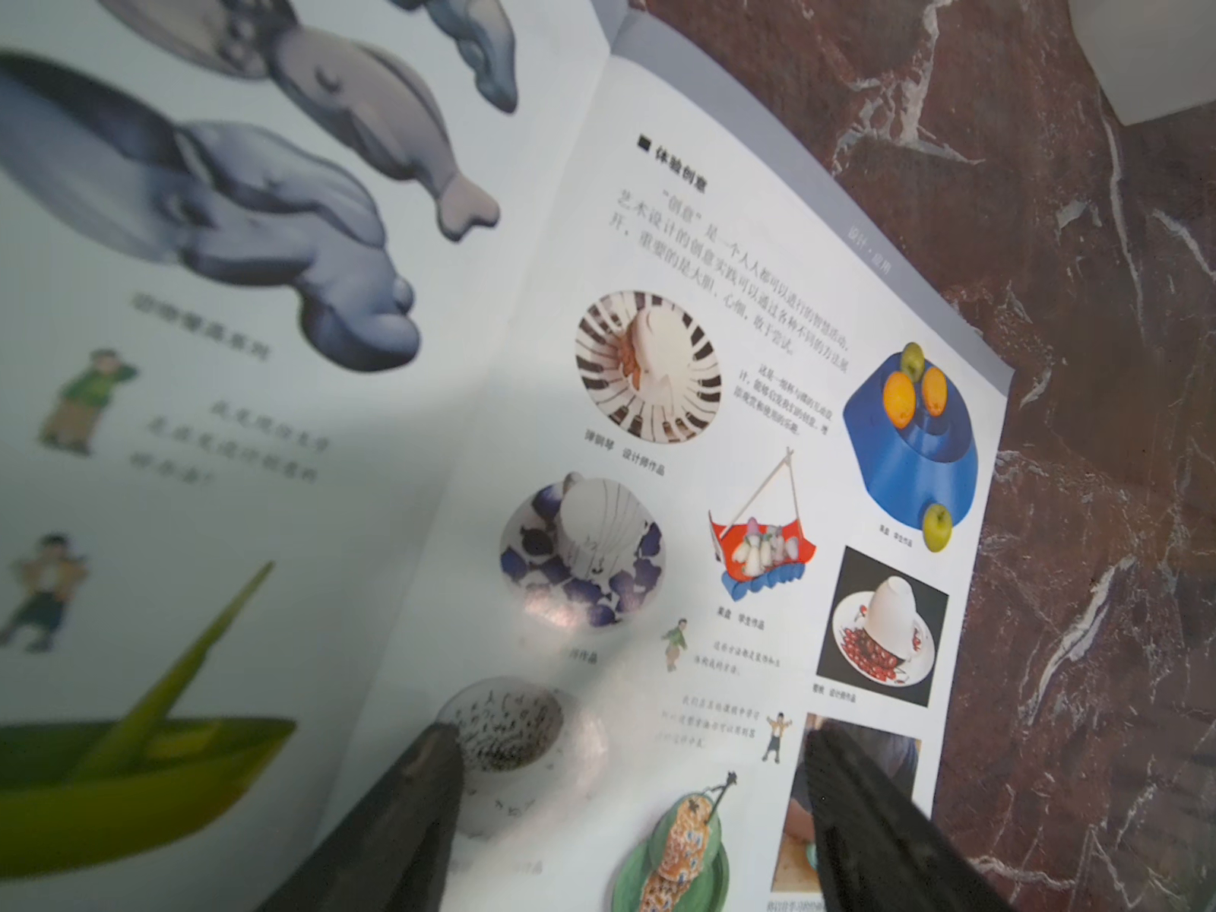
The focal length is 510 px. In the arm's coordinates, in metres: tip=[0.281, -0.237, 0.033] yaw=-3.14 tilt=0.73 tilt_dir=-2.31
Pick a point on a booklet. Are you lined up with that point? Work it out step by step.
Booklet: at (438, 384)
Where the gripper would land if lowered vertically: (586, 702)
Gap right in the picture ≈ -0.031 m
Gap up in the picture ≈ 0.063 m
Picture right, in the arm's axes = (cos(yaw), sin(yaw)) = (cos(-3.14), sin(-3.14)) = (-1.000, -0.002)
Picture up, in the arm's axes = (-sin(yaw), cos(yaw)) = (0.002, -1.000)
Move = gap right × picture right + gap up × picture up = -0.031 × (-1.000, -0.002) + 0.063 × (0.002, -1.000) = (0.031, -0.063) m
Goal = tip + move = (0.281, -0.237) + (0.031, -0.063) = (0.312, -0.300) m
Distance to move = √(0.031² + (-0.063)²) = 0.070 m
Lined up (within 0.02 m)? 0.070 ≥ 0.02, so no
